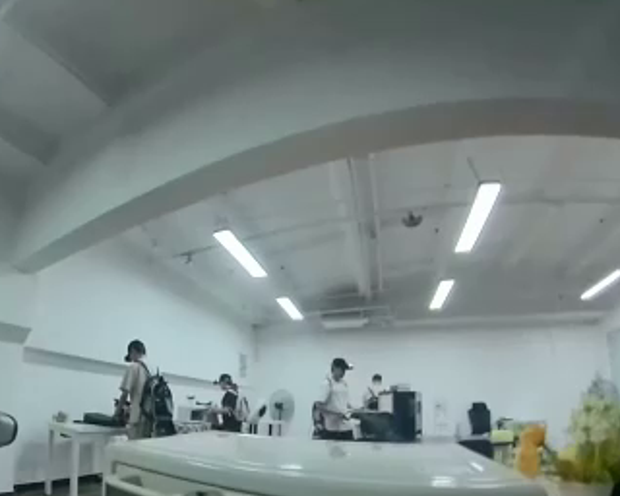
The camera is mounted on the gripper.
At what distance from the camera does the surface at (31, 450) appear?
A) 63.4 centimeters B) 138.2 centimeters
B
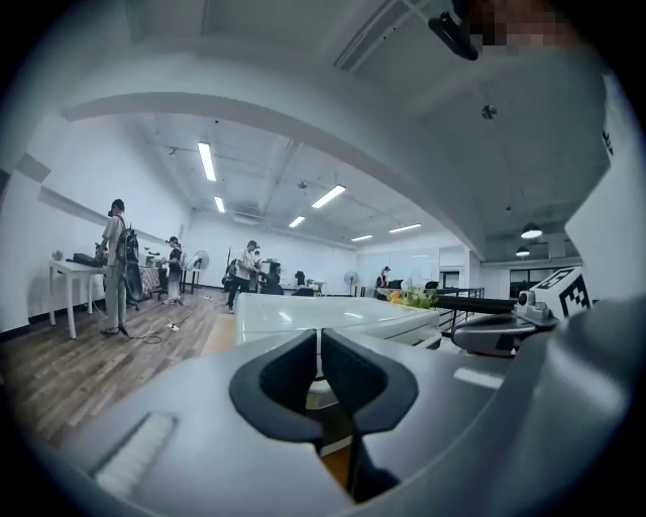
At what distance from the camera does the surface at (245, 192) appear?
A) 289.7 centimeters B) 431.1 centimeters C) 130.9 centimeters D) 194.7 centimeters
B
